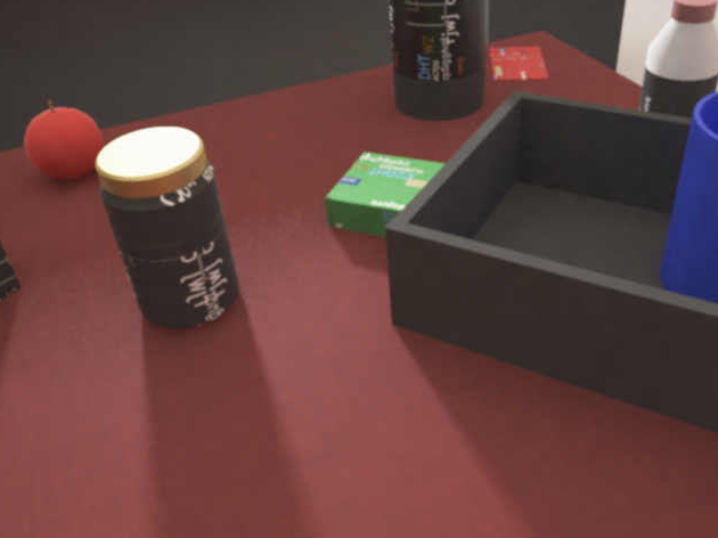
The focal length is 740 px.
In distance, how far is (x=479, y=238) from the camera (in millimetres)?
532

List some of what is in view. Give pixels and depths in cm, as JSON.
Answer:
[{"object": "bottle", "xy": [683, 58], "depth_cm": 53.9}, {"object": "card", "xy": [517, 64], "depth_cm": 77.8}, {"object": "jar", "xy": [169, 226], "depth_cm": 42.9}]

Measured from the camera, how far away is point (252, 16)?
0.92m

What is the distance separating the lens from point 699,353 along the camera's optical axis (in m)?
0.36

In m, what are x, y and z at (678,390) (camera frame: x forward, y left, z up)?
(0.381, -0.165, -0.063)

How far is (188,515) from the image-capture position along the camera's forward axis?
0.37m

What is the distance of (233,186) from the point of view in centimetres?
62.5

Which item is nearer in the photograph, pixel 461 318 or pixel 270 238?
pixel 461 318

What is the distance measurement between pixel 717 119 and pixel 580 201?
0.431 ft

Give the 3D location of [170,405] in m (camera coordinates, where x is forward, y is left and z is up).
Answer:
(0.430, 0.110, -0.079)

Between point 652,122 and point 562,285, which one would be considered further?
point 652,122

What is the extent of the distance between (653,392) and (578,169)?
0.22m

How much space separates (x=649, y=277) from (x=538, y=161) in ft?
0.44

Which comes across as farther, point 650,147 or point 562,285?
point 650,147

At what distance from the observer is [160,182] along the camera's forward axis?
0.41m

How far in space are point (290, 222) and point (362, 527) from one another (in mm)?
276

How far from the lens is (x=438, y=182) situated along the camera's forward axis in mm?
459

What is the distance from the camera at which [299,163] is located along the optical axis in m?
0.65
